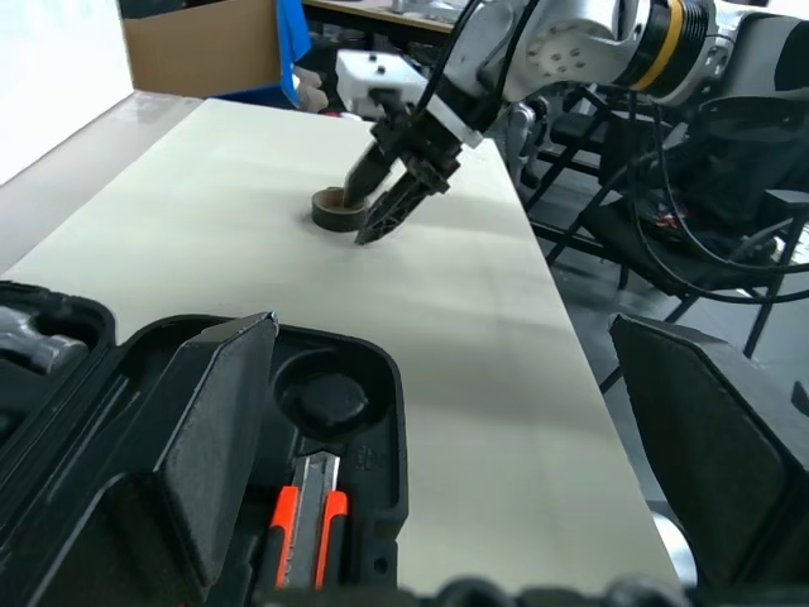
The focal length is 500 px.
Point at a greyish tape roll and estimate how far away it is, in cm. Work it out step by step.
Location: (330, 214)
Opposite edges: (312, 209), (364, 209)
Apparent size = 364 - 312 = 52 px
Physical size ~ 4.3 cm
Depth = focal length * physical size / apparent size = 500 * 4.3 / 52 = 41.3 cm
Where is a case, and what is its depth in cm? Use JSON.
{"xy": [200, 424], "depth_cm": 6.5}
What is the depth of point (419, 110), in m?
0.331
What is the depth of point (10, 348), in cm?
22.7
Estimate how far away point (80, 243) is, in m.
0.344
